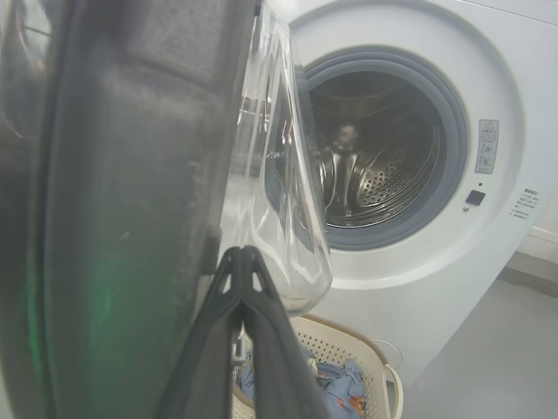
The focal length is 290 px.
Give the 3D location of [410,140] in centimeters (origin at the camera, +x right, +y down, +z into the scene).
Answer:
(20.9, -11.0, 48.4)

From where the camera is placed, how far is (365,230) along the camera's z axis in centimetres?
55.6

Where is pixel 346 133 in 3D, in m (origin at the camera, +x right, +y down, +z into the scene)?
(0.113, -0.127, 0.502)

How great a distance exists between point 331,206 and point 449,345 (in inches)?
25.12

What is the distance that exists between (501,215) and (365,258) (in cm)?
22.4

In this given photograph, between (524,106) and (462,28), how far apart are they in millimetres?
139

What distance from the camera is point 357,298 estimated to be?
585 millimetres

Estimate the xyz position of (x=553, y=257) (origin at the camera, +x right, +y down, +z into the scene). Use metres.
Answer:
(1.367, 0.240, 1.495)

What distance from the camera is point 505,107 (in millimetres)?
445

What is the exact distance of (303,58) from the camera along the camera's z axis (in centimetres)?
46.2

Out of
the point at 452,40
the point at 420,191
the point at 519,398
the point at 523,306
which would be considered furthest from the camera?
the point at 523,306

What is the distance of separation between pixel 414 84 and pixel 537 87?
15.7 cm

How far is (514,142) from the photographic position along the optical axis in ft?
1.496

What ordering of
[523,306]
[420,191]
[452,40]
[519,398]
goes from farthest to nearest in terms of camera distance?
1. [523,306]
2. [519,398]
3. [420,191]
4. [452,40]

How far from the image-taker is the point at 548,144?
0.439m

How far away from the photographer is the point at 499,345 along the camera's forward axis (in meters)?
0.911

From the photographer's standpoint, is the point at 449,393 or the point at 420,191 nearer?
the point at 420,191

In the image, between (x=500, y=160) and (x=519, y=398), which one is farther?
(x=519, y=398)

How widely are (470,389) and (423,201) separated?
56.5 centimetres

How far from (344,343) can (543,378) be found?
2.257 feet

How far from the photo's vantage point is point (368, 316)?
595 millimetres

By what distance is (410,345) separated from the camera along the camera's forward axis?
0.606 metres
